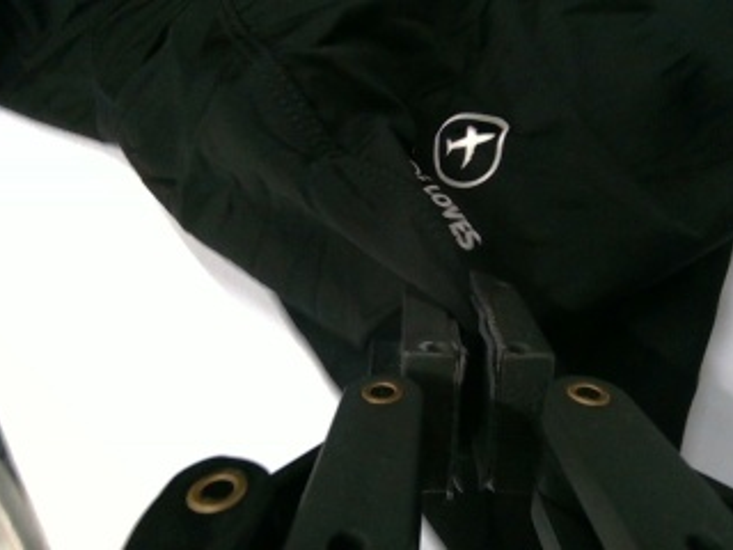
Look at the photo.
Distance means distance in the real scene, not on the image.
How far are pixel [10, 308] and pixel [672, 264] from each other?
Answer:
It's about 9.4 inches.
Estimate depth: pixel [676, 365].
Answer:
Close to 3.4 inches.
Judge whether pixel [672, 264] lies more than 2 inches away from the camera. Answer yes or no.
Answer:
Yes
